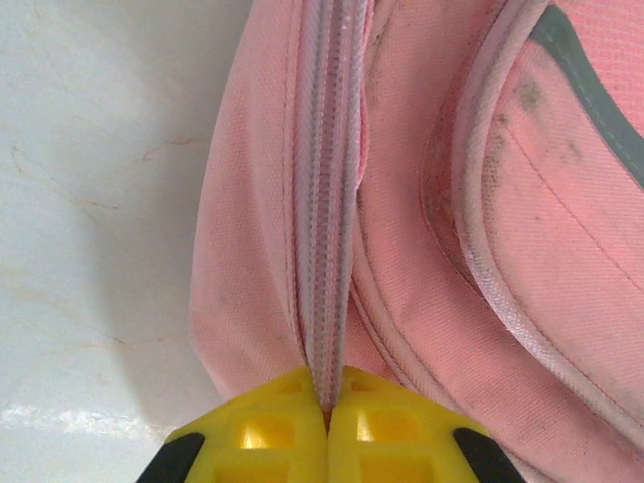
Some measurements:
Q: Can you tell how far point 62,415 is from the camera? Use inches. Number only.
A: 5.4
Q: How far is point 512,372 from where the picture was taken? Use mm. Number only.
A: 152
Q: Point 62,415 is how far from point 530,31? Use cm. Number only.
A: 20.9
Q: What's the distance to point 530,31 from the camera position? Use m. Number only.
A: 0.133
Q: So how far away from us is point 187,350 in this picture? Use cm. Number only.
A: 15.1
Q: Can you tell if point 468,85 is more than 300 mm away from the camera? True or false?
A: False
